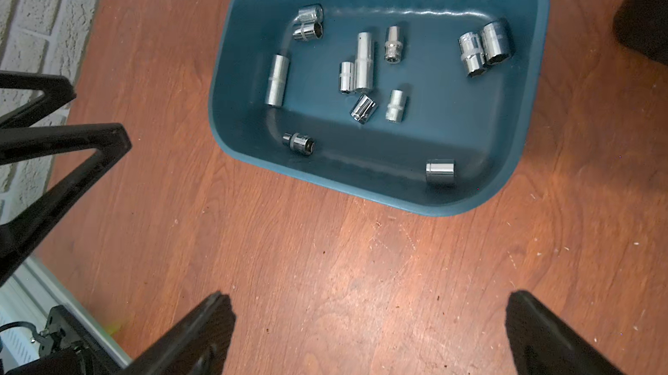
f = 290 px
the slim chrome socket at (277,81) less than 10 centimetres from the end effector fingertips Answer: No
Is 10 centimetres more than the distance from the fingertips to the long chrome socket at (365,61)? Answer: No
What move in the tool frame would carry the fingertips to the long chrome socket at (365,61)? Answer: 0.9 centimetres left, 4.0 centimetres up, 19.1 centimetres forward
